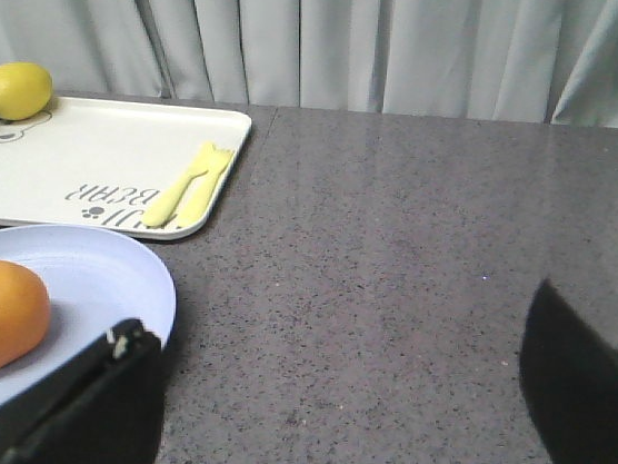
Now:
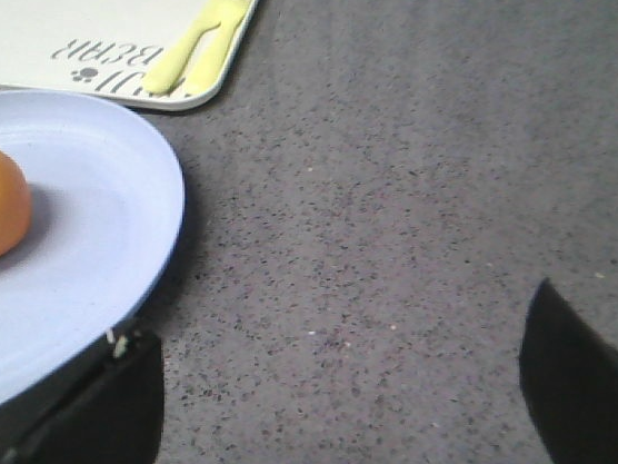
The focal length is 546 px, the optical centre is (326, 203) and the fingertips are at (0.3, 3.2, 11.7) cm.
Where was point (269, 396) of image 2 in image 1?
out of view
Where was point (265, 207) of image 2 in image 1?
[239, 315]
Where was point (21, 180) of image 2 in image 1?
[46, 294]
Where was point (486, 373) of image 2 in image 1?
[414, 440]
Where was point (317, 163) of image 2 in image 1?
[283, 279]
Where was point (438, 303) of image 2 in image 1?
[378, 387]
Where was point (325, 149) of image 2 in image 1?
[289, 268]
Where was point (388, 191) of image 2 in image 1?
[340, 301]
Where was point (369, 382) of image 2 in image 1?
[320, 450]
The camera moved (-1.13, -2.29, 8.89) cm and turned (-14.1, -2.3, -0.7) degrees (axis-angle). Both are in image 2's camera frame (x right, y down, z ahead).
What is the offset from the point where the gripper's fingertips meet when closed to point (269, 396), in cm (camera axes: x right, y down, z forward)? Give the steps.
In image 1: out of view, so can't triangulate
Estimated depth ≈ 25.7 cm
Right of the camera = (x - centre x) * depth / focal length = (269 - 326) * 25.7 / 546 = -2.7 cm
Down from the camera = (y - centre y) * depth / focal length = (396 - 203) * 25.7 / 546 = 9.1 cm
From the fingertips = (right, down, depth) - fingertips = (-2.7, 9.1, 25.7) - (0.3, 3.2, 11.7) = (-3.0, 5.9, 14.0) cm
Between the fingers? no
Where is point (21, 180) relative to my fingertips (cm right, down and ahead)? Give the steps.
In image 1: (46, 294)
Lens distortion: small
Without the rotation = (46, 294) rotated by (14.1, 2.3, 0.7) degrees = (75, 155)
Parallax in x = 75 - 21 = 54 px
Pixels from centre = 75 - 326 = -251 px
Depth = (focal length * move right - pixels from centre * move ahead) / parallax = (546 * (-1.13) - (-251) * 8.89) / 54 = (-616.98 - (-2231.39)) / 54 = 1614.41 / 54 = 29.9 cm
Right of the camera ≈ -16.6 cm
Down from the camera ≈ -1.2 cm
From the fingertips = (right, down, depth) - fingertips = (-16.6, -1.2, 29.9) - (0.3, 3.2, 11.7) = (-16.9, -4.4, 18.2) cm
Between the fingers? no
